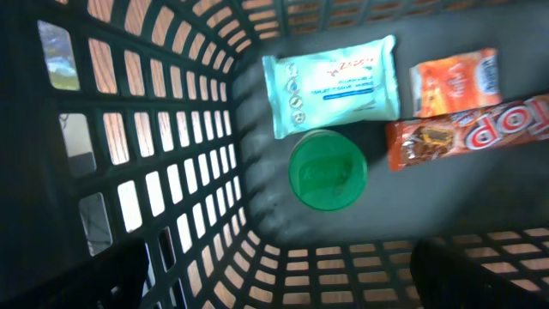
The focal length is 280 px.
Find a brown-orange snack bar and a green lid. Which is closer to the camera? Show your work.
Brown-orange snack bar: at (509, 124), depth ≈ 27.6 cm
Green lid: at (328, 168), depth ≈ 23.1 cm
Comparison: 23.1 < 27.6
Closer to the camera: green lid
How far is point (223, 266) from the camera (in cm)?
23.9
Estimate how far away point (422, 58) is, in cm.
28.7
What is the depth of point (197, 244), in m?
0.21
